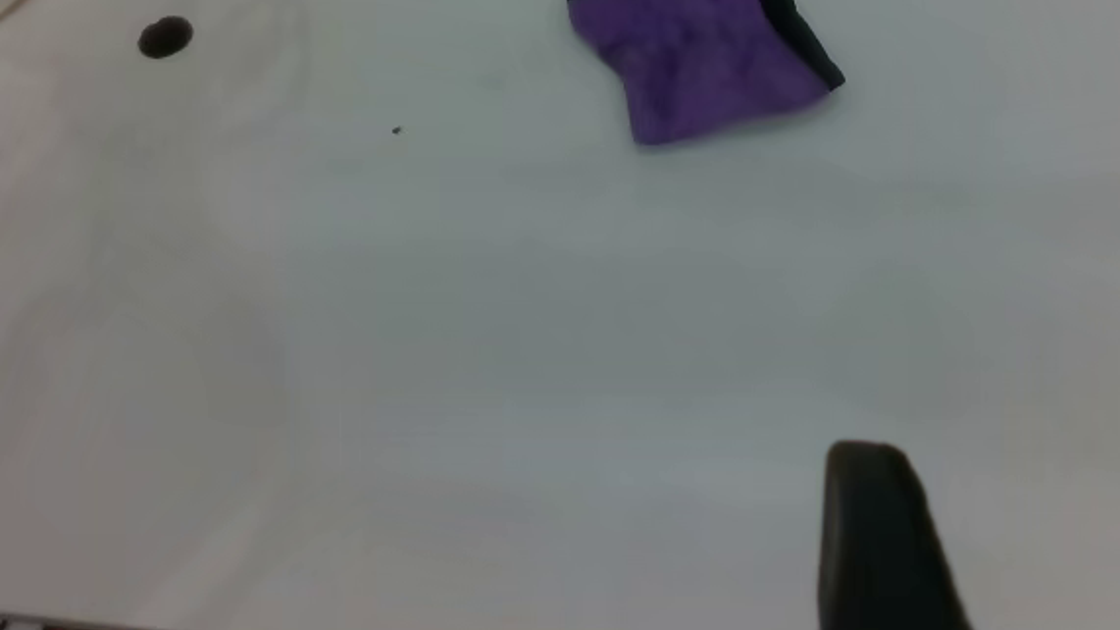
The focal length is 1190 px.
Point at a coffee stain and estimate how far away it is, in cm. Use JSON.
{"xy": [163, 34], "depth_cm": 63.8}
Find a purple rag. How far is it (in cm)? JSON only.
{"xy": [701, 52], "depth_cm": 59.2}
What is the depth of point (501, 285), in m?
0.539
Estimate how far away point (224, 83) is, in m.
0.616
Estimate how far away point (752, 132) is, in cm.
57.3
